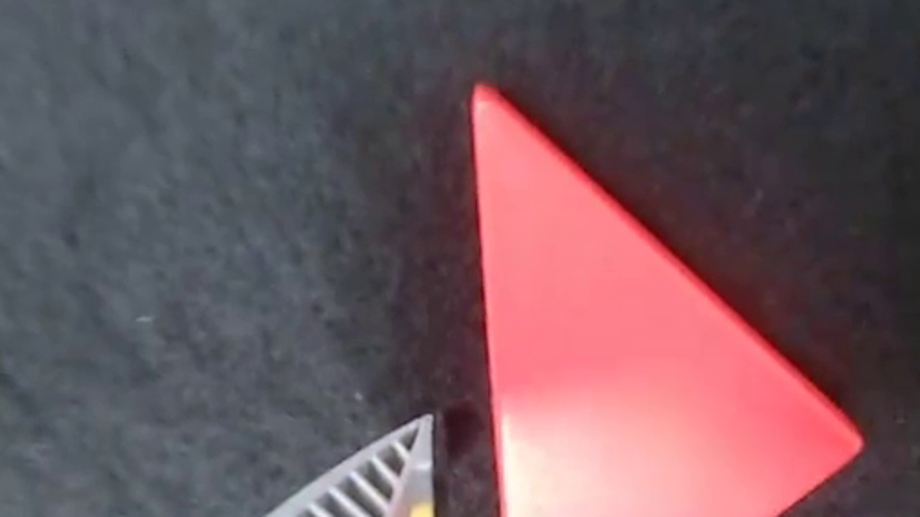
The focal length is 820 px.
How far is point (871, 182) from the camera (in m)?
0.099
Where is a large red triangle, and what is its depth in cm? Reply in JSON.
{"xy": [659, 434], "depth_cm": 11.2}
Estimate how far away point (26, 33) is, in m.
0.097
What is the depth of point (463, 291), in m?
0.108
